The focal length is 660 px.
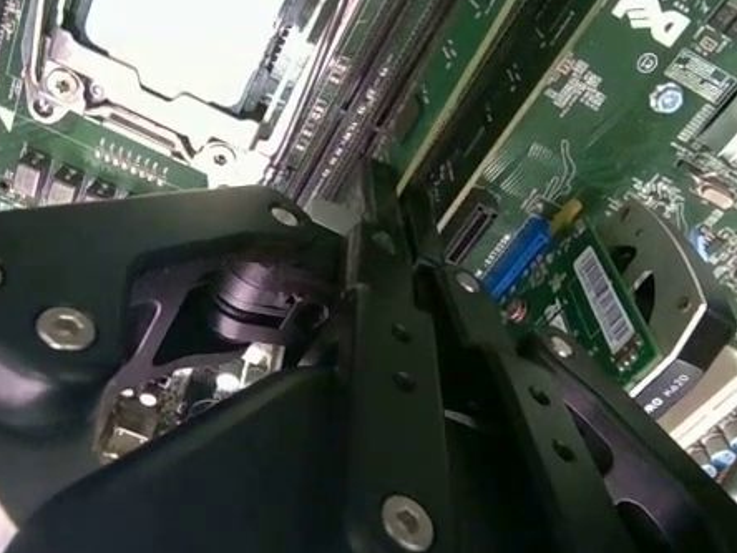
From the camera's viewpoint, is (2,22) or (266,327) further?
(2,22)

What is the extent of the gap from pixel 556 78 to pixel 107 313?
138 millimetres

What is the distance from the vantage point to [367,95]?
17.4cm

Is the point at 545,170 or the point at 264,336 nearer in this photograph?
the point at 264,336

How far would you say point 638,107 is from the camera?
0.576ft

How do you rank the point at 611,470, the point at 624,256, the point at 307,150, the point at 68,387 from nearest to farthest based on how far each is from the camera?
the point at 68,387
the point at 611,470
the point at 624,256
the point at 307,150

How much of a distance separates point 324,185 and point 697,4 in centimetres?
10.6

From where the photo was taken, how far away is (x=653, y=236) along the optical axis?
0.501 feet

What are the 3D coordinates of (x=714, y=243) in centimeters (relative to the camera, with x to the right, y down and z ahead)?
(10.3, -1.0, 19.9)

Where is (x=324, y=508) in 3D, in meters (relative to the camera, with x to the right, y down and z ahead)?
(-0.005, 0.023, 0.068)

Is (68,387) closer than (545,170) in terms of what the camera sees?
Yes

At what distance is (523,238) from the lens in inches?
7.72

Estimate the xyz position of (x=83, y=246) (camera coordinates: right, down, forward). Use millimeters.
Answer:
(-36, -4, 82)

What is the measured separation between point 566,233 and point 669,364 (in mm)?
55

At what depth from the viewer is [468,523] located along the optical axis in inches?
3.06

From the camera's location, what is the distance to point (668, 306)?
0.457 ft

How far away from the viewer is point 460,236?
19.1 centimetres

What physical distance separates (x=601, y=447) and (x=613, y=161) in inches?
4.02

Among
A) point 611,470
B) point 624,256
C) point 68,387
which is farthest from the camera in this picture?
point 624,256

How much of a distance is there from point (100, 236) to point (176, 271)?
0.039 feet

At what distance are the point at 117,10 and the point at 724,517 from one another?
16.2cm

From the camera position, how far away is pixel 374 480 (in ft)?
0.222

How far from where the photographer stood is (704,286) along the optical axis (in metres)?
0.136
